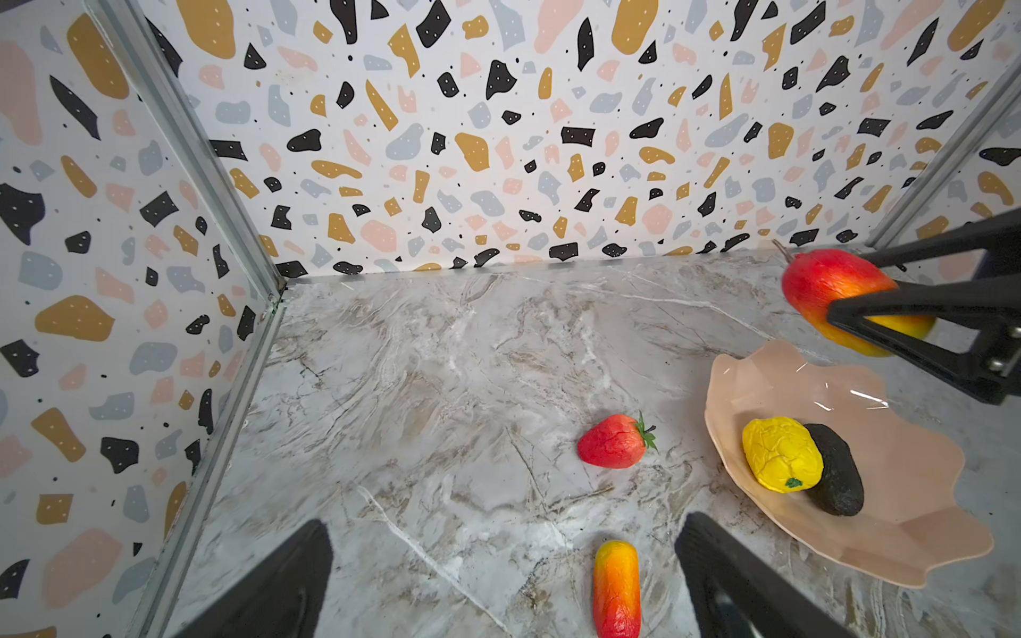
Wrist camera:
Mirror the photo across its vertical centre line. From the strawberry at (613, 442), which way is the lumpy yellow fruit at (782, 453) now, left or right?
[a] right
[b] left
[b]
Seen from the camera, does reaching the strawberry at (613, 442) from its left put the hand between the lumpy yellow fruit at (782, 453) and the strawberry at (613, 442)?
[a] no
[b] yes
[a]
